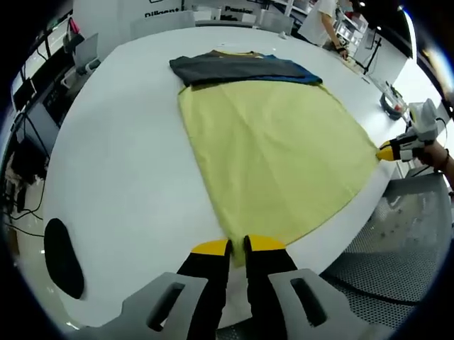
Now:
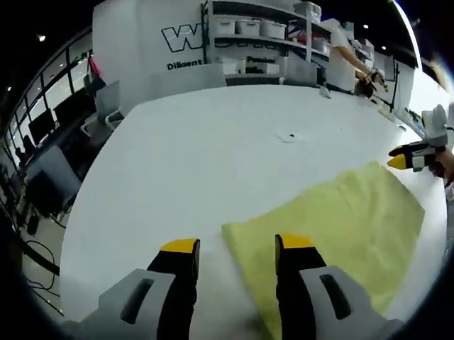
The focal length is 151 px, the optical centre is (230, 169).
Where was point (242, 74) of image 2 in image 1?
[216, 21]
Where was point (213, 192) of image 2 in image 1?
[166, 59]
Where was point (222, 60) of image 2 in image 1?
[198, 8]
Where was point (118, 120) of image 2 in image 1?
[96, 66]
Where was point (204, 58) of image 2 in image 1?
[182, 6]
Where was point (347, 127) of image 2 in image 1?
[280, 49]
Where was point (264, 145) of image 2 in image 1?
[201, 46]
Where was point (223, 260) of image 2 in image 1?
[163, 72]
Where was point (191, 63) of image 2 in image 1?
[169, 11]
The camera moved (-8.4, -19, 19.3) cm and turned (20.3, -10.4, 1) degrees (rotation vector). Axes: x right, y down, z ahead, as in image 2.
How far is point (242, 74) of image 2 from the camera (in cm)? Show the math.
Same point in image 1: (216, 21)
Lens distortion: too large to triangulate
Depth by eye ≈ 159.9 cm
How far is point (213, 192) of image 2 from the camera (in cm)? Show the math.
Same point in image 1: (166, 59)
Lens distortion: too large to triangulate
Depth by eye ≈ 19.6 cm
